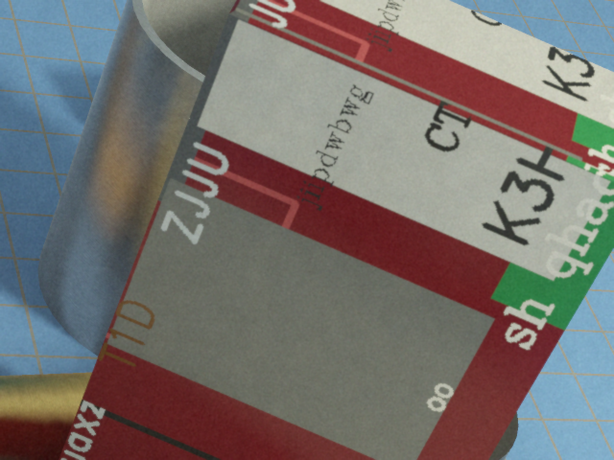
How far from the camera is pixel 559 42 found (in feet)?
2.625

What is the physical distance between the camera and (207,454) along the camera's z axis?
1.468 feet

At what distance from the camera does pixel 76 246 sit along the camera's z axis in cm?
56.1

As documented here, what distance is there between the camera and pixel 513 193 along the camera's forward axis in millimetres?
386

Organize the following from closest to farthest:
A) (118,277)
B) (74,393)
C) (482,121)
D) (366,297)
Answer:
(482,121) → (366,297) → (74,393) → (118,277)

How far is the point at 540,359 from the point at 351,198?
0.179ft

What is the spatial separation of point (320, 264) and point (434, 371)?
0.117 feet

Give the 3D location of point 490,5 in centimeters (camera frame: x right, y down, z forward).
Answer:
(7.7, -9.4, 80.4)

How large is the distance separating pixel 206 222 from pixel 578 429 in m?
0.248

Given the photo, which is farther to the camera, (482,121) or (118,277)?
(118,277)

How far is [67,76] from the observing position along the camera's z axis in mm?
669

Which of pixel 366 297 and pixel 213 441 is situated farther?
pixel 213 441

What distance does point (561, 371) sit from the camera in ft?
2.098

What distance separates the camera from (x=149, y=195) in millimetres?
534

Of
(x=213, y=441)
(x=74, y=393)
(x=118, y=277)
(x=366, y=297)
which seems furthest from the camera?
(x=118, y=277)

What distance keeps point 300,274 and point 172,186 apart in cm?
3.3

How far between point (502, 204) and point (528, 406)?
0.795ft

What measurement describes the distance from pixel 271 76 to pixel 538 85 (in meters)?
0.056

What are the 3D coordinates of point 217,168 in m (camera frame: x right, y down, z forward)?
(-0.019, -0.013, 0.400)

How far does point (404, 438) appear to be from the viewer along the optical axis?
1.412ft

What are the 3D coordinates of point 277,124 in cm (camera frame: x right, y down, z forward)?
(-0.6, -2.2, 39.0)

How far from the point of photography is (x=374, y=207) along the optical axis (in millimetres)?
396
